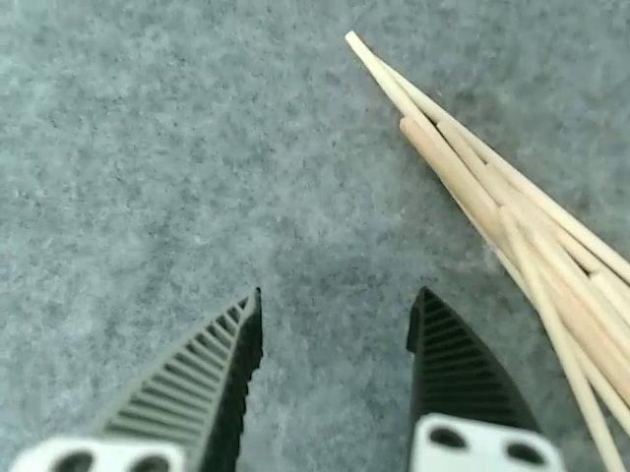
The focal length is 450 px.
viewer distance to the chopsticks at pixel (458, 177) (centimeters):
14.8
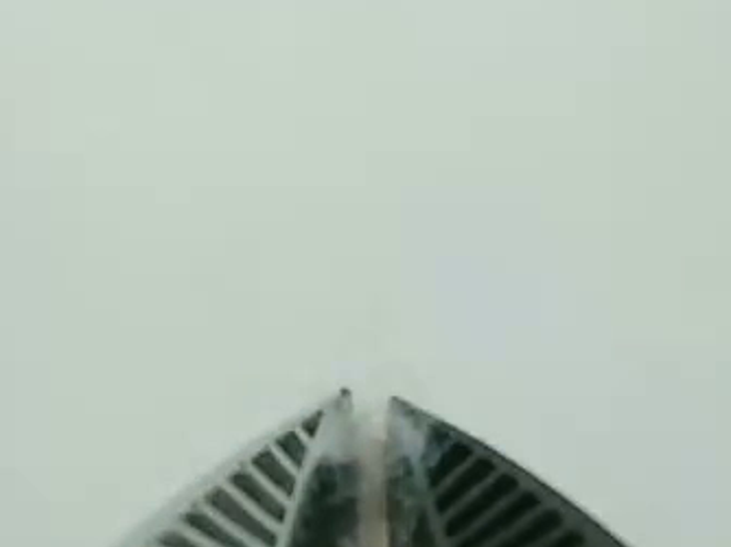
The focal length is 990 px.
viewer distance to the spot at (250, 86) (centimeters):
32.4
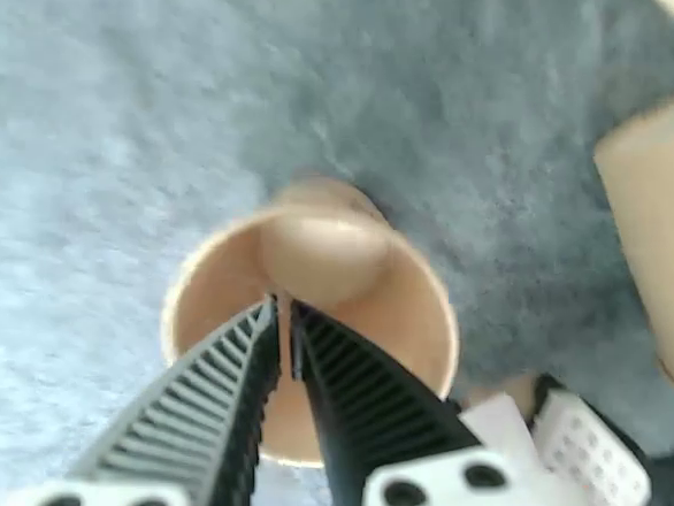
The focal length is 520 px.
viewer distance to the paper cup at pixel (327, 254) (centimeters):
20.5
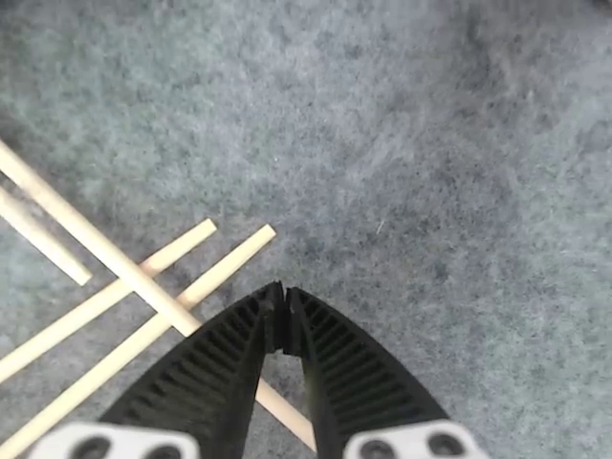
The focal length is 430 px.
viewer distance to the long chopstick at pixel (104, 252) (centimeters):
13.1
